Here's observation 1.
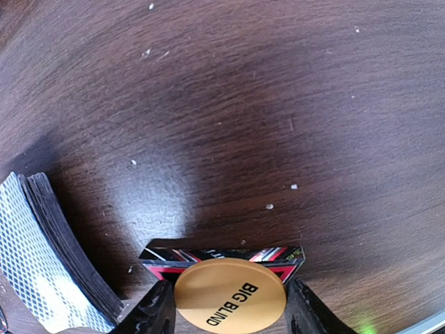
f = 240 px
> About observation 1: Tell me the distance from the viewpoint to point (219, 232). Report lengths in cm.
9.3 cm.
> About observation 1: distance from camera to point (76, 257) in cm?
Depth: 8.9 cm.
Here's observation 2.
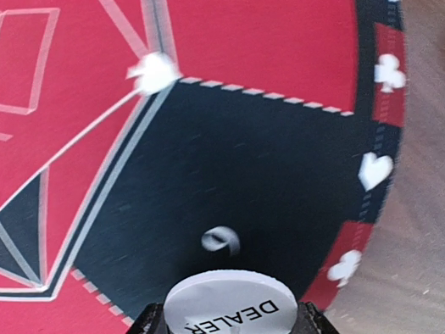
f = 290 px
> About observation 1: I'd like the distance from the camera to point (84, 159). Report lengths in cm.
About 8.9 cm from the camera.
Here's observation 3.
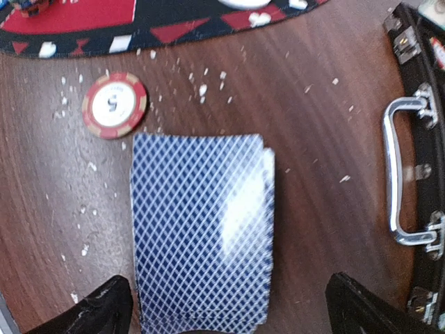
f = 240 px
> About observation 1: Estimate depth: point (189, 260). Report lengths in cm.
Roughly 8.9 cm from the viewpoint.
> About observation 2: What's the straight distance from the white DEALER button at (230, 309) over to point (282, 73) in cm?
Best guess: 8.4 cm.
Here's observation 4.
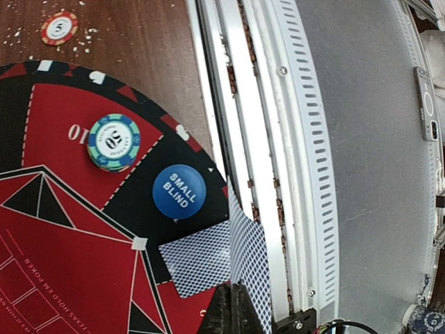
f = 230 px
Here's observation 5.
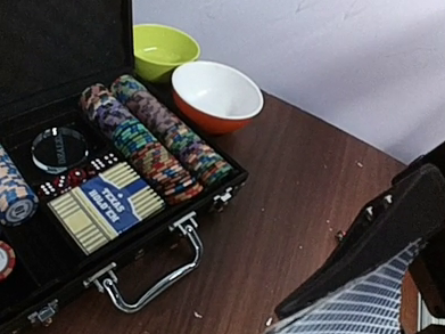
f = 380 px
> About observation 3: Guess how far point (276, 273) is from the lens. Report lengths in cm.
Approximately 12.1 cm.
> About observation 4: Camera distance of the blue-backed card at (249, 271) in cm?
The camera is 11.7 cm from the blue-backed card at (249, 271).
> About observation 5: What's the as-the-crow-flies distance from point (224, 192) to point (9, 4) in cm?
Looks like 29.5 cm.
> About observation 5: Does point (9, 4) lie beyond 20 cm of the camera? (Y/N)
Y
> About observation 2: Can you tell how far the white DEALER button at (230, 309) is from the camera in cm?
About 8.5 cm from the camera.
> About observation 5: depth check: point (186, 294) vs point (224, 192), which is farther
Point (224, 192) is deeper.
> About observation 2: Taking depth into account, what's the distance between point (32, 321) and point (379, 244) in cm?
About 17.3 cm.
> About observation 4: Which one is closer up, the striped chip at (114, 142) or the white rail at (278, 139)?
The striped chip is closest.
